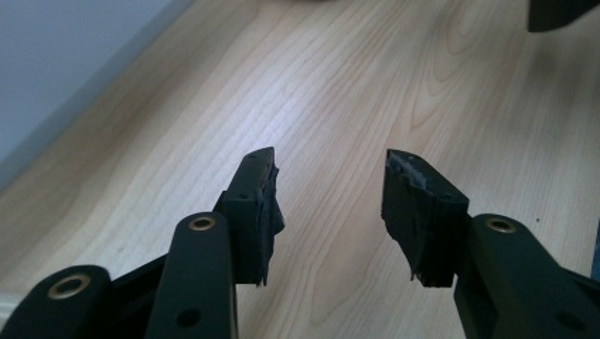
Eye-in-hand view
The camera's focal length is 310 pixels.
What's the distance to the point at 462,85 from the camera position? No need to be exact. ~0.21m
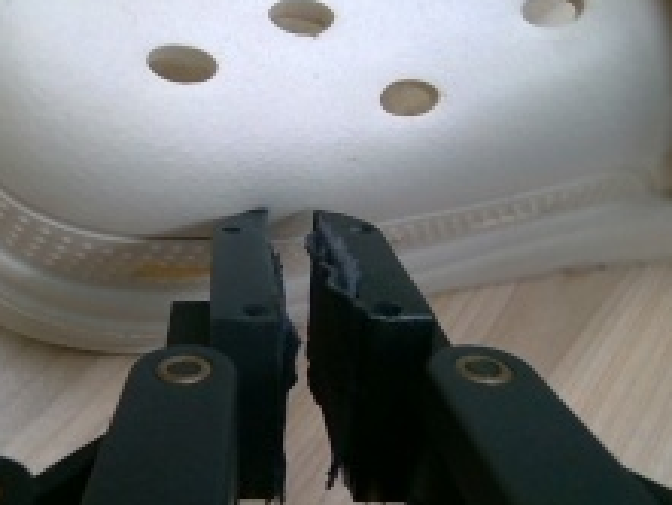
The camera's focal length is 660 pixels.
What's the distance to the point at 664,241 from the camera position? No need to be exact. ~0.20m
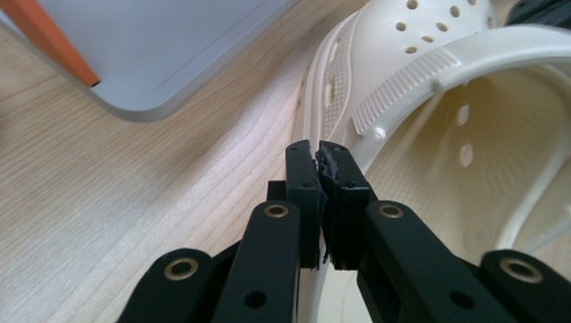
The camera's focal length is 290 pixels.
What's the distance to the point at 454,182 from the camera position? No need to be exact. ~0.18m
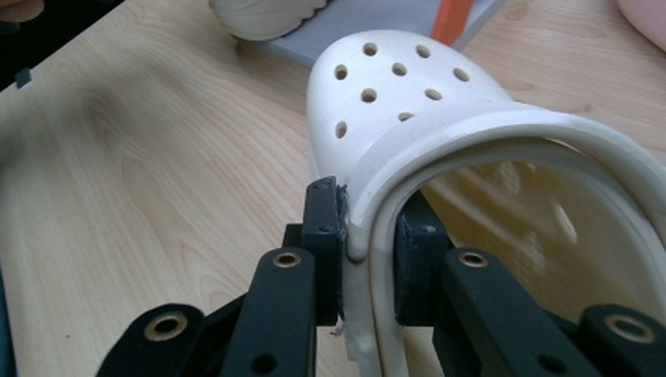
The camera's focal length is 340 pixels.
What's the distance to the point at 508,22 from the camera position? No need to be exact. ~0.24m
